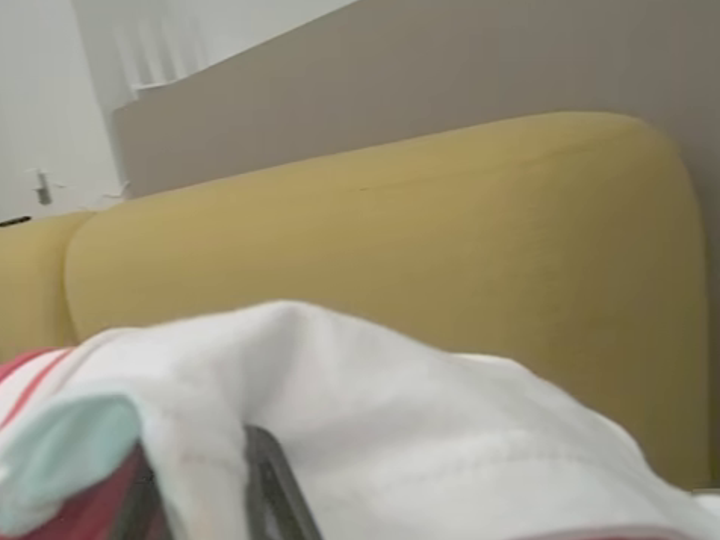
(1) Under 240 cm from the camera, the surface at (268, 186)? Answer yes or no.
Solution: Yes
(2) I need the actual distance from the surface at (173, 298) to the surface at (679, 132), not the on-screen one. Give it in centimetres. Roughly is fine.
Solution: 72 cm or so.
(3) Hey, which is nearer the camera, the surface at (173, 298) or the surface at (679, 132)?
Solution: The surface at (679, 132) is closer.
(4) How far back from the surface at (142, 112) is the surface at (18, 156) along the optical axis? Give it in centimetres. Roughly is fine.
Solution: The surface at (18, 156) is farther by 54 cm.
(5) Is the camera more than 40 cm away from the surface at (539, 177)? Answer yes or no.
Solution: Yes
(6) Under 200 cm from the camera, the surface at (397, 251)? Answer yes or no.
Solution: Yes
